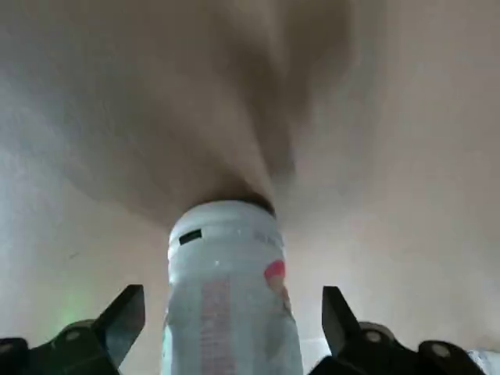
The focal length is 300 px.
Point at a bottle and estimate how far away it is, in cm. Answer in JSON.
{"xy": [230, 297], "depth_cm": 12.6}
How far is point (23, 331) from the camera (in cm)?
30.5
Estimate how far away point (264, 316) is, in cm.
12.5
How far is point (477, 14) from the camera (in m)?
0.096
